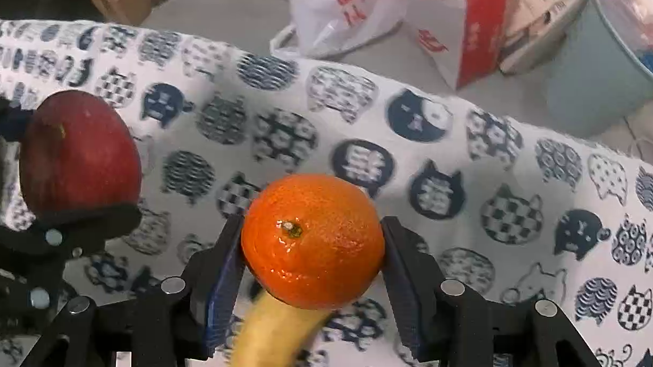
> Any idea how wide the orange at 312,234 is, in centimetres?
4.4 centimetres
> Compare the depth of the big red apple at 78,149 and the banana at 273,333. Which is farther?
the banana
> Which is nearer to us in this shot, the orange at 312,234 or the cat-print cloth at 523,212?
the orange
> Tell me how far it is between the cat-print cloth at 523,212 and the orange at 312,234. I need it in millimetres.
146 millimetres
